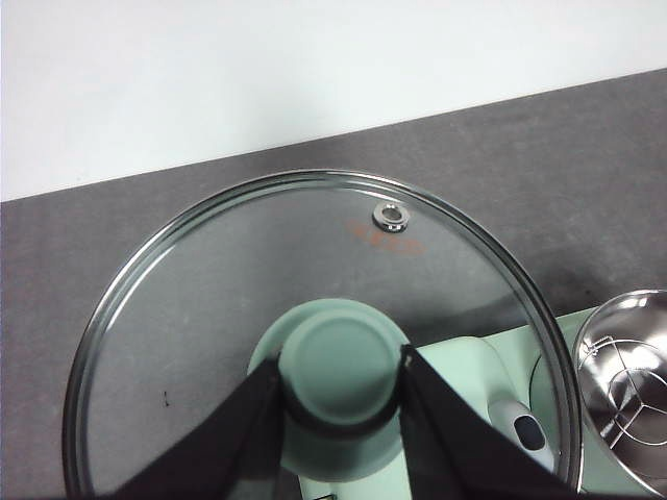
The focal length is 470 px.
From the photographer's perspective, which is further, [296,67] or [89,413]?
[296,67]

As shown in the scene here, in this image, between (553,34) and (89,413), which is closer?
(89,413)

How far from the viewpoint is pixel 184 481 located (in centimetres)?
7.0

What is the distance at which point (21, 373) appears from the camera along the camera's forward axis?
18.75 inches

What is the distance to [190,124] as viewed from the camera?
0.542 metres

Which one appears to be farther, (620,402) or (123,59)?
(123,59)

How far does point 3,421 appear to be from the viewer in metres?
0.454

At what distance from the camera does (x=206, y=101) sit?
52.0 cm

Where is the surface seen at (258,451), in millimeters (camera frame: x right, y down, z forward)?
(-16, 40, 95)

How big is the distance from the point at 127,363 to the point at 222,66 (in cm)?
40.2

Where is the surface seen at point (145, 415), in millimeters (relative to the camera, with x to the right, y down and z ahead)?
(-180, 152, 437)

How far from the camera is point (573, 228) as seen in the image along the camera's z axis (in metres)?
0.558

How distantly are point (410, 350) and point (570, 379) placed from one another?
73 mm

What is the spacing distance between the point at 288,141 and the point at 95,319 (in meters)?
0.485

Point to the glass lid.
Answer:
(239,271)

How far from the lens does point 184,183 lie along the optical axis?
585 mm

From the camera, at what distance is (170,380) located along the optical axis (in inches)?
17.56

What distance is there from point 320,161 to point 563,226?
30.3 cm
